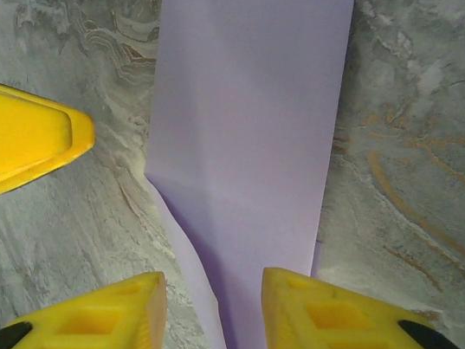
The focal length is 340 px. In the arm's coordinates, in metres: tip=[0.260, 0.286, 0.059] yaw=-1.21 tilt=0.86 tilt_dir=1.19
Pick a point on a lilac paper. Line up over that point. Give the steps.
Lilac paper: pixel (256, 22)
Where the gripper would land: (289, 260)
Error right in the image ≈ -0.007 m
Error up in the image ≈ 0.094 m
Image right, in the arm's axes = (cos(yaw), sin(yaw)) = (cos(-1.21), sin(-1.21)) = (0.353, -0.936)
Image up, in the arm's axes = (-sin(yaw), cos(yaw)) = (0.936, 0.353)
Move = error right · image right + error up · image up = -0.007 · (0.353, -0.936) + 0.094 · (0.936, 0.353) = (0.086, 0.040) m
New position = tip + move = (0.260, 0.286) + (0.086, 0.040) = (0.346, 0.326) m
Distance to move = √(0.086² + 0.040²) = 0.095 m
Lined up before the move (within 0.02 m)? 0.095 ≥ 0.02, so no
